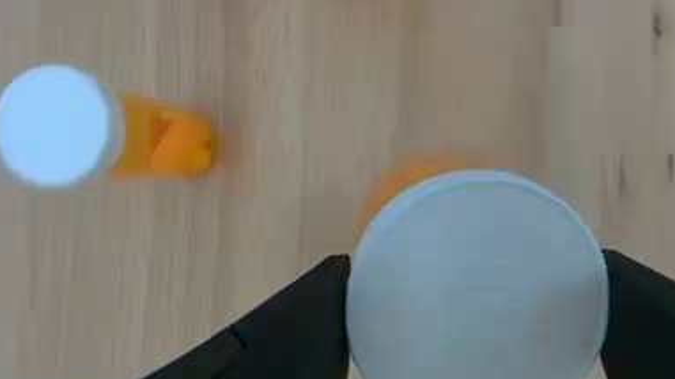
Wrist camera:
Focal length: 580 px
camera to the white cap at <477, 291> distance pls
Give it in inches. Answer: 3.6 inches
